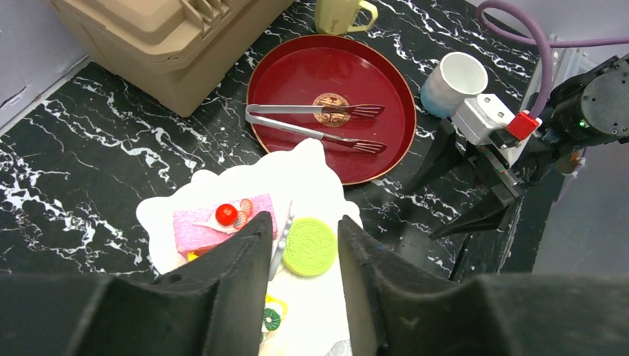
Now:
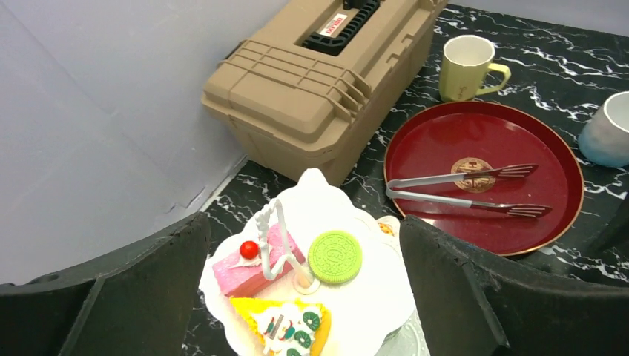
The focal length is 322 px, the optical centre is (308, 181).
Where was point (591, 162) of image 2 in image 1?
[426, 110]
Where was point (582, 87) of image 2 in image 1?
[434, 44]
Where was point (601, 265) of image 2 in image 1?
[414, 196]
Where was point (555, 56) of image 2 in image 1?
[421, 10]
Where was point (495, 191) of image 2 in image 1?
[347, 127]
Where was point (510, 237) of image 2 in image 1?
[352, 169]
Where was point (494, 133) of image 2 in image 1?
[357, 73]
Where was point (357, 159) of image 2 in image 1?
[222, 78]
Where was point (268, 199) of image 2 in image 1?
[115, 111]
